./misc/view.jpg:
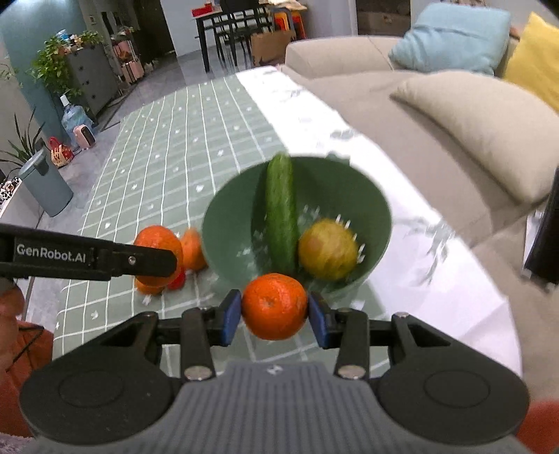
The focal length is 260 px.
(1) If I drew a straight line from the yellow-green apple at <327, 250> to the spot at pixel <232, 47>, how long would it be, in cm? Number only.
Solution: 328.1
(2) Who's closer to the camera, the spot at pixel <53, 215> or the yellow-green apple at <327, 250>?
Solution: yellow-green apple at <327, 250>
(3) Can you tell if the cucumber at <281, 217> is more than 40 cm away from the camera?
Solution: No.
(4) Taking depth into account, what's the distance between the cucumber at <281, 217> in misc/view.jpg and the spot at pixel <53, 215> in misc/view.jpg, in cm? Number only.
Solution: 175.0
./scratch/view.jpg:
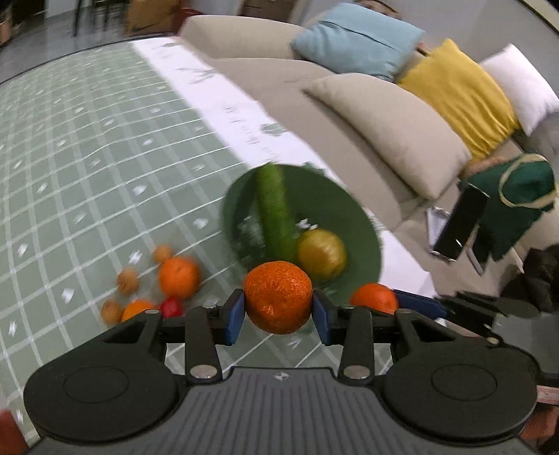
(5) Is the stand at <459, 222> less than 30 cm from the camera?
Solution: No.
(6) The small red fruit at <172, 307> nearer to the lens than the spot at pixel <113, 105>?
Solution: Yes.
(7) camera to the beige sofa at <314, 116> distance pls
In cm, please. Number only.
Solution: 58.5
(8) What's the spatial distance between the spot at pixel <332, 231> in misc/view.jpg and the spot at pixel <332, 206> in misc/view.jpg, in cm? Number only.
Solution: 8.6
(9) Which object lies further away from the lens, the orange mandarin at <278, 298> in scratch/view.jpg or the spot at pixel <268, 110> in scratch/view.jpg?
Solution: spot at pixel <268, 110> in scratch/view.jpg
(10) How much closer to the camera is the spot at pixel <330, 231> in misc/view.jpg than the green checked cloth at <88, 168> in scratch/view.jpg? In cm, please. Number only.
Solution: 5.1
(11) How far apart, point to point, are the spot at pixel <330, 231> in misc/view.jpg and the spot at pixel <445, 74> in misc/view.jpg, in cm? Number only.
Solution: 57.3
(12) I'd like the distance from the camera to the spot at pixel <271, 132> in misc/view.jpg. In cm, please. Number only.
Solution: 52.1
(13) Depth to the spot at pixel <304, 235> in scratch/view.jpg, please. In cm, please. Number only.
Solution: 31.8
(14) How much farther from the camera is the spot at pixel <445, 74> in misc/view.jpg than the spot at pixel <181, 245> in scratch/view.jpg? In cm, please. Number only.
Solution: 15.3
